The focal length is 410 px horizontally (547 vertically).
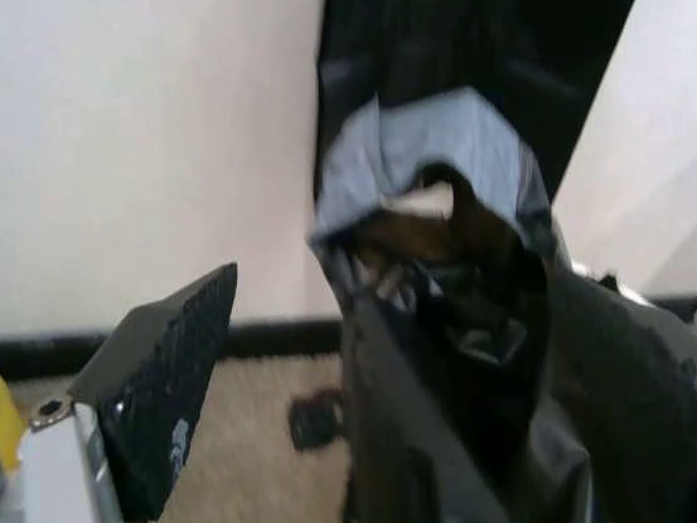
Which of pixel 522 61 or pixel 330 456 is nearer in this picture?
pixel 522 61

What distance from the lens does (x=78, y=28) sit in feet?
1.147

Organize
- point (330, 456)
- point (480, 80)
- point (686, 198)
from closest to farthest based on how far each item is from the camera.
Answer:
point (480, 80)
point (330, 456)
point (686, 198)

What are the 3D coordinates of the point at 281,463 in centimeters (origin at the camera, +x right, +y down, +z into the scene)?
(-7.9, 18.1, 48.4)

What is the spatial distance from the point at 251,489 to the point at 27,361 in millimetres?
287

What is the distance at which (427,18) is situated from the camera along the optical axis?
374 mm

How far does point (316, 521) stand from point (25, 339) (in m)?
0.365

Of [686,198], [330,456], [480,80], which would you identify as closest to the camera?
[480,80]

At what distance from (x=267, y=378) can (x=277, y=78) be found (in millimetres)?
303

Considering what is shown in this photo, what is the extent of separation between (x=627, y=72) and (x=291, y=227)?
0.422 metres

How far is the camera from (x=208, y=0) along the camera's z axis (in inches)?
14.16

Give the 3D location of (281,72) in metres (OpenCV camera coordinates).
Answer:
(-0.063, -0.136, 0.398)

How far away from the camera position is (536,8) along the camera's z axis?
376mm

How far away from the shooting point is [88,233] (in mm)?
430

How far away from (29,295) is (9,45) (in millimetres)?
201

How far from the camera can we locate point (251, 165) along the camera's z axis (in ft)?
1.425

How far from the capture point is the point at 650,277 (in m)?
0.661

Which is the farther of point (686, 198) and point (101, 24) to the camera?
point (686, 198)

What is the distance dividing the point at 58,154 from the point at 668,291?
892 millimetres

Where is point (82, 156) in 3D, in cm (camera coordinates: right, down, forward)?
(-25.2, -7.4, 39.5)

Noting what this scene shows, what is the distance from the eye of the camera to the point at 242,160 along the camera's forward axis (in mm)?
430

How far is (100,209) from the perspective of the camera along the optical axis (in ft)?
1.381

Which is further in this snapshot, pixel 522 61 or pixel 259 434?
pixel 259 434
